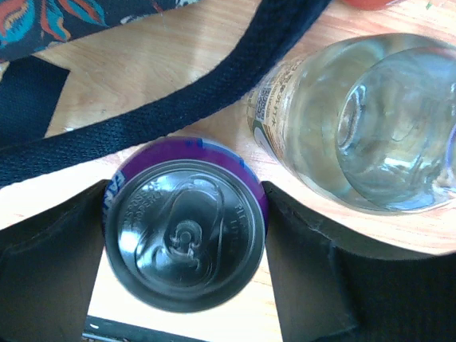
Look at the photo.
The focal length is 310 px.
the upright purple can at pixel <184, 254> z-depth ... 114 mm
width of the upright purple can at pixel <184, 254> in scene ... 62 mm
